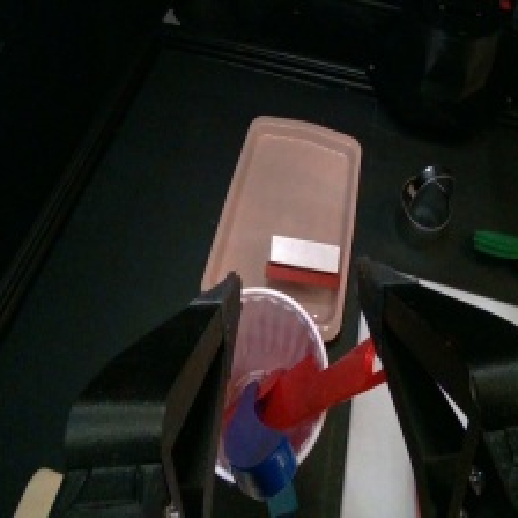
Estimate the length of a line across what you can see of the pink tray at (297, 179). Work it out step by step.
Physical size ~ 14.7 cm
Edge pixels: (224, 204), (351, 241)
Apparent size = sqrt((351 - 224)**2 + (241 - 204)**2) = 132 px
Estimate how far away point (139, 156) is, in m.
0.457
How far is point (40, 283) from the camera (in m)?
0.382
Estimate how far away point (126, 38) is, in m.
0.493
